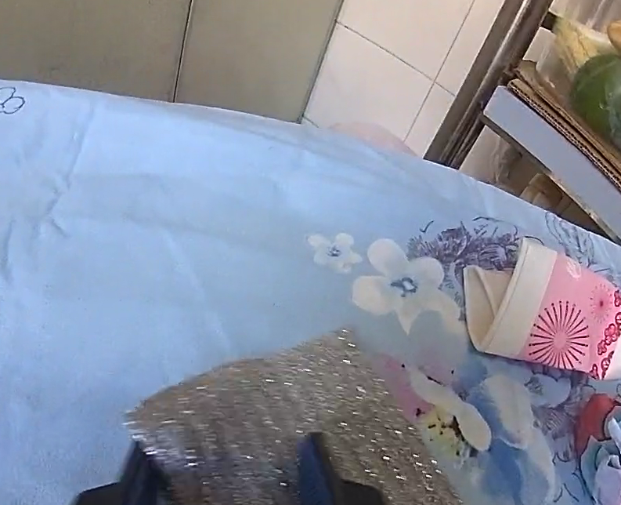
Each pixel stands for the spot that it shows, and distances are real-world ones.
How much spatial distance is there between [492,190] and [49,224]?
0.228 m

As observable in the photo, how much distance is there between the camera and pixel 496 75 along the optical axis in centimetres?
40.8

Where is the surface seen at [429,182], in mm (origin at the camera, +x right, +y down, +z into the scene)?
(62, -37, 244)

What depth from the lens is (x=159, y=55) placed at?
697 mm

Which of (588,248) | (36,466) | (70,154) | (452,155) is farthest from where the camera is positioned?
(452,155)

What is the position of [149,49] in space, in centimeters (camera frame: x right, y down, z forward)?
(-23.3, -32.4, 67.6)

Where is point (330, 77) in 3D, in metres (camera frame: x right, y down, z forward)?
(0.055, -0.391, 1.030)

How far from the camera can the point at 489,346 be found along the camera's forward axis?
0.187m

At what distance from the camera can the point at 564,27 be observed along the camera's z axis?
38.5 cm

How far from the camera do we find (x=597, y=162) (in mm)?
363

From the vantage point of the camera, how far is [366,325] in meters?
0.180

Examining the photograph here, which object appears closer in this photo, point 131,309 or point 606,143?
point 131,309

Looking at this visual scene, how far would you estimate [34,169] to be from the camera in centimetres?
17.3

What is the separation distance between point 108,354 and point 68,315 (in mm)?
20

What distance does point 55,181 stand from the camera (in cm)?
17.3

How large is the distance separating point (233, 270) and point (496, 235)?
0.436 feet

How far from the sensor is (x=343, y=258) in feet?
0.652

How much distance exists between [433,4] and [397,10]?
0.080 meters

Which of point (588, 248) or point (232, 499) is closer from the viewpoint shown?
point (232, 499)

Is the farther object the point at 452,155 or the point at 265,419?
the point at 452,155

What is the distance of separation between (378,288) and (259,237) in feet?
0.171

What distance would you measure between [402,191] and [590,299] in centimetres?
10.0

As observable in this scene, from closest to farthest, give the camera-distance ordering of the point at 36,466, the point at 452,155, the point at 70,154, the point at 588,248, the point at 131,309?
the point at 36,466
the point at 131,309
the point at 70,154
the point at 588,248
the point at 452,155
